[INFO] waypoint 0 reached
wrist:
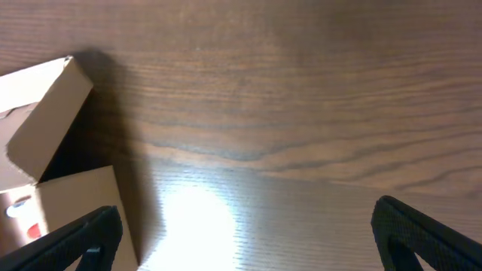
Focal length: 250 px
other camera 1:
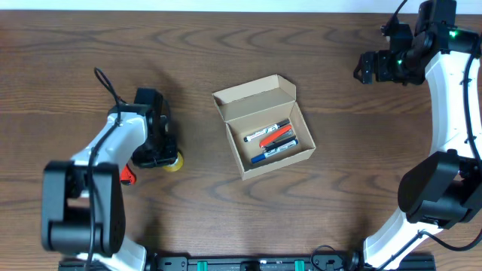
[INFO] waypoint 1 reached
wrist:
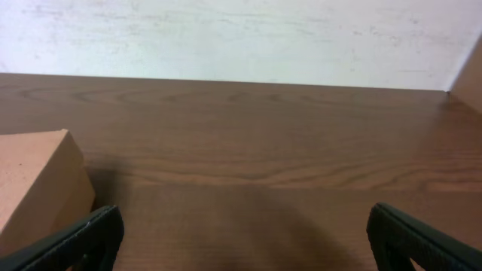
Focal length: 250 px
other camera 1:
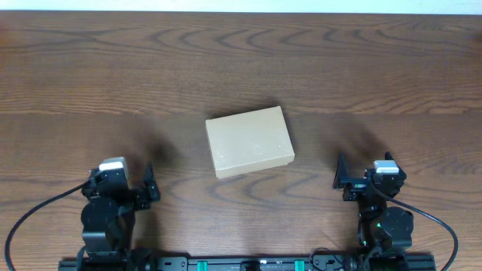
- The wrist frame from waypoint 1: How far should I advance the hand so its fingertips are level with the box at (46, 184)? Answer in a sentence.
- Only counting the approach direction, the box at (46, 184) is forward of the fingertip plane by 95 millimeters.
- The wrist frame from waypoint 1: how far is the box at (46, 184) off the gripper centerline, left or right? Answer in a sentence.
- With respect to the gripper tips, the lateral displacement of the box at (46, 184) is 163 millimeters to the left.
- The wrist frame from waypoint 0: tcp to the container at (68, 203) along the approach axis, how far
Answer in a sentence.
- Projected onto the approach axis, the distance from the fingertips to the container at (68, 203) comes to 104 millimeters.
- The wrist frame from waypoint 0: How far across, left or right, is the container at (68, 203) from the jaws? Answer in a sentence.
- The off-center distance of the container at (68, 203) from the gripper centerline is 158 millimeters to the left.
